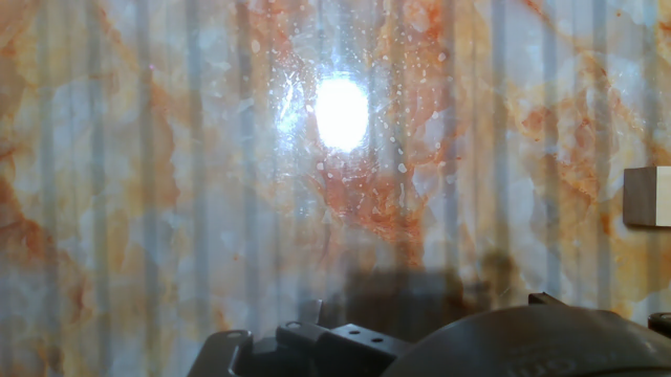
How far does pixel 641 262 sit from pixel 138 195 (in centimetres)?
45.8

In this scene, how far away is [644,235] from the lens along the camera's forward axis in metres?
0.429

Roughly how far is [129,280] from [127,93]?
0.552 feet

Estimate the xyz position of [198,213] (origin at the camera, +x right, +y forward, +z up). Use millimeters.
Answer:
(-130, 430, -20)

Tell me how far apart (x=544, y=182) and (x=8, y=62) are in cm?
49.5

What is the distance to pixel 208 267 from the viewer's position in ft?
1.412

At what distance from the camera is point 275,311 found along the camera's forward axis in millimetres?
431

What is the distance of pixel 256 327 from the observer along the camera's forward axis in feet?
1.415

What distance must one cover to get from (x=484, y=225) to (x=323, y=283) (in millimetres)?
155

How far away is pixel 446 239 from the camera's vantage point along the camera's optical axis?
0.429 m

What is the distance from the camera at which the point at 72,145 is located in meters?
0.429

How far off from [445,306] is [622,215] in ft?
0.587

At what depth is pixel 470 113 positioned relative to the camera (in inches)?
16.81

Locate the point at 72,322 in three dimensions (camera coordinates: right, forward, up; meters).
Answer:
(-0.244, 0.431, -0.119)

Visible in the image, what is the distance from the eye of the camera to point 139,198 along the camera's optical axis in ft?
1.411

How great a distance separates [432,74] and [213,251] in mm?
254

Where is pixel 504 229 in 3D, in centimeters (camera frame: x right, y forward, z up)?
(14.7, 42.9, -3.6)

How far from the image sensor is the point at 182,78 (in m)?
0.427
